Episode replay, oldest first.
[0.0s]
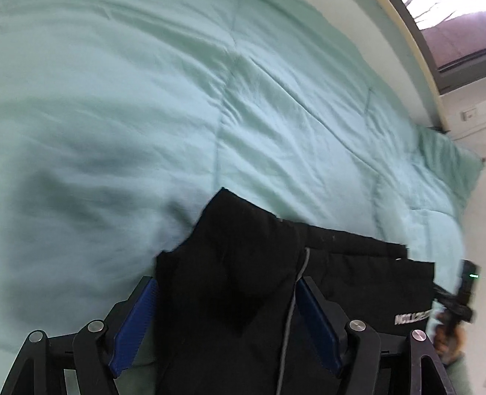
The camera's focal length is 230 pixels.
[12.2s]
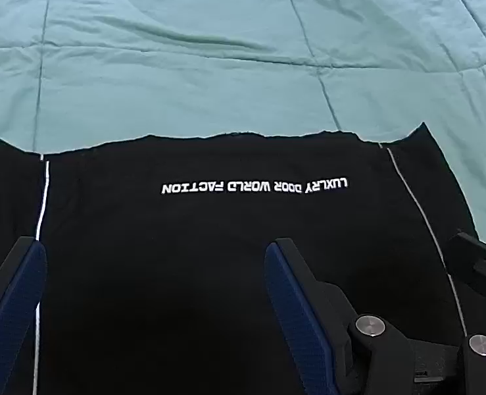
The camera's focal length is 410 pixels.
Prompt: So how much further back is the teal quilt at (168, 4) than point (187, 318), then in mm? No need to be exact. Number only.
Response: 217

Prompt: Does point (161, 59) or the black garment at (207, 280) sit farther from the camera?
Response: point (161, 59)

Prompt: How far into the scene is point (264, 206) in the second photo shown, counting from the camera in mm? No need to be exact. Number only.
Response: 341

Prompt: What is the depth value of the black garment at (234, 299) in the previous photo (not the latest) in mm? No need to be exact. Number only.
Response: 145

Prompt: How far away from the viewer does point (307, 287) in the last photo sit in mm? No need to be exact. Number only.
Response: 101

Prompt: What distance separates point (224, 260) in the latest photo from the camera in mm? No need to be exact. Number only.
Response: 312

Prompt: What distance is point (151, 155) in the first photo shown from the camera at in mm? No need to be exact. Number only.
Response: 159

